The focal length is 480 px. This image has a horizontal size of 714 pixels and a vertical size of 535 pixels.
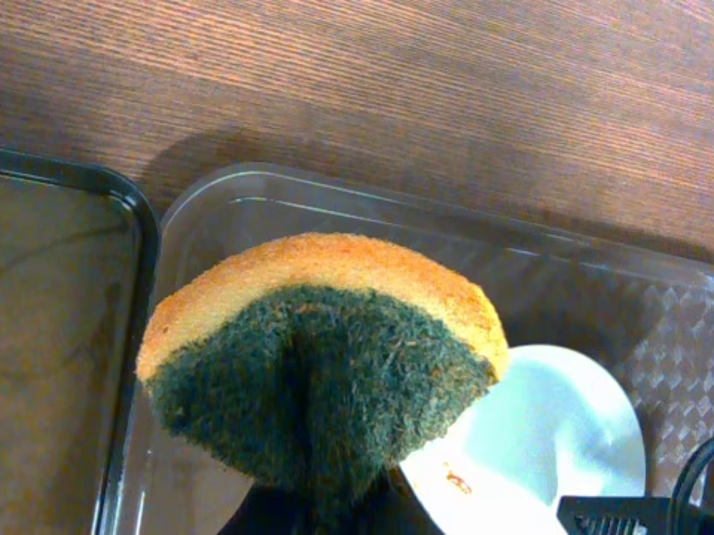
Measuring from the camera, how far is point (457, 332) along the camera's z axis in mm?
75

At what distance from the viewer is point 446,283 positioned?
0.260ft

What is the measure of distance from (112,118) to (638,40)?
0.323 metres

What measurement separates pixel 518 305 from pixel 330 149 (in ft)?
0.477

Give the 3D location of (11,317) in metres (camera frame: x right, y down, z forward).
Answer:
(-0.147, 0.021, 0.197)

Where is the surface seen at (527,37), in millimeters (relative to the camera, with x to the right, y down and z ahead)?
(100, -136, 288)

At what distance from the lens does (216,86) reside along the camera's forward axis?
8.85 inches

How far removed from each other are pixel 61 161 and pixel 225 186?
0.215 feet

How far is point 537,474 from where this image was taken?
0.986ft

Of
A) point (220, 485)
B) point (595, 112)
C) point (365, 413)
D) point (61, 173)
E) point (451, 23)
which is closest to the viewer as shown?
point (365, 413)

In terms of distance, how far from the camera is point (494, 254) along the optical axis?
0.937 feet

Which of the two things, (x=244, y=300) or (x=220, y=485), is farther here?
(x=220, y=485)

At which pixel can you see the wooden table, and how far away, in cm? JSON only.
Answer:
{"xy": [454, 89], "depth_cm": 27.2}

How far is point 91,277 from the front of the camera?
0.679ft

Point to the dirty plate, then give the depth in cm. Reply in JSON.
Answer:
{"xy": [543, 433], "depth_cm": 30.1}

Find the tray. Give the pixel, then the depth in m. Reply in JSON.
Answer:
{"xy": [454, 223], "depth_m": 0.272}

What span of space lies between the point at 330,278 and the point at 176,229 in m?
0.157

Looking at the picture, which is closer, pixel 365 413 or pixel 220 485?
pixel 365 413

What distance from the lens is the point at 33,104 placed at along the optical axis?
0.197 m

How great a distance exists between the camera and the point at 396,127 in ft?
0.853
